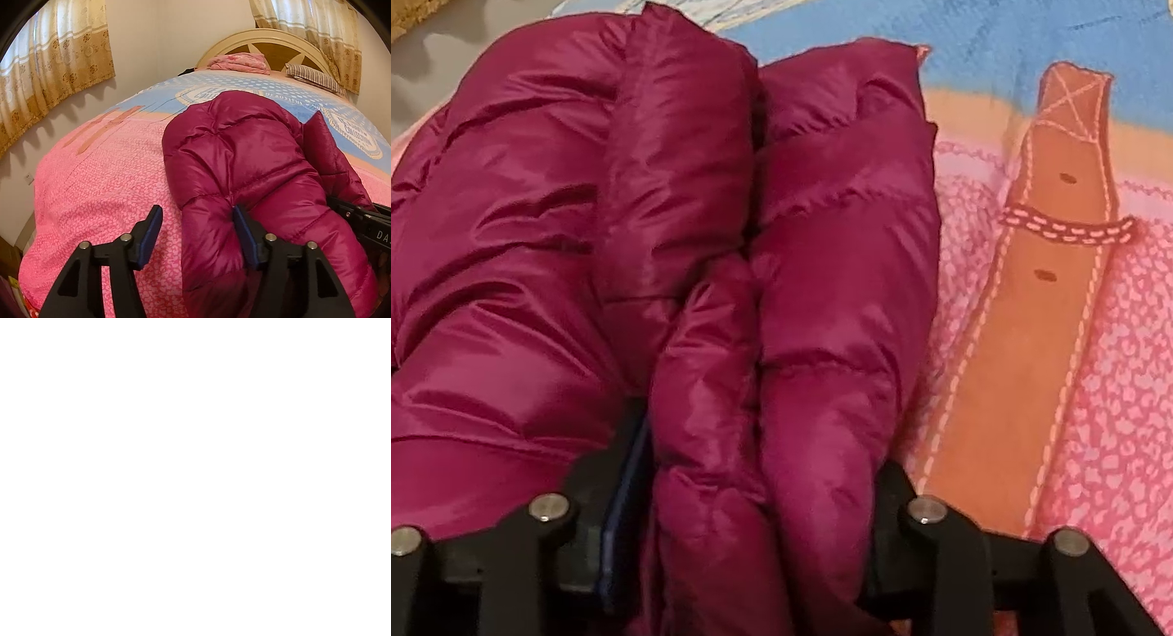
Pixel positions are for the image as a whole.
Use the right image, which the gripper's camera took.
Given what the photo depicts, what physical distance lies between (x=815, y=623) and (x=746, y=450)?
0.04 metres

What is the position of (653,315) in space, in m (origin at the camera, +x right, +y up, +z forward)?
(-0.027, 0.001, 0.102)

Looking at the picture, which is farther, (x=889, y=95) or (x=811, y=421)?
(x=889, y=95)

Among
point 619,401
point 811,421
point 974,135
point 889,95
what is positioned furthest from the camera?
point 974,135

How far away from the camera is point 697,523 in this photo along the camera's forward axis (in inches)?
3.27

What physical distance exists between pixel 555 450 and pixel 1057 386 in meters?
0.14

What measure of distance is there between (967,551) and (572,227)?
11.5 centimetres

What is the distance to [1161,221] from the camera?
14.8 centimetres

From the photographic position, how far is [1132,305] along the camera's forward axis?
13.5cm

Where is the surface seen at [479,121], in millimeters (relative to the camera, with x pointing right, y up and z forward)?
(-103, 67, 139)

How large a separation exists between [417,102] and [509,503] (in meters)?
1.50

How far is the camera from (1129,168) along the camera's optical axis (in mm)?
166

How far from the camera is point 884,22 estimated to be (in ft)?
0.91

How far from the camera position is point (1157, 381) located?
11.8 cm

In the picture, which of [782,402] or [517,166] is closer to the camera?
[782,402]

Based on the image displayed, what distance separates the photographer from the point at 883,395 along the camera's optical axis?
3.79 inches

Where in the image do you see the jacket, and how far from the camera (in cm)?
(550, 220), 12.0 cm

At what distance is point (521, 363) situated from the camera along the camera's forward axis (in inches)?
4.07
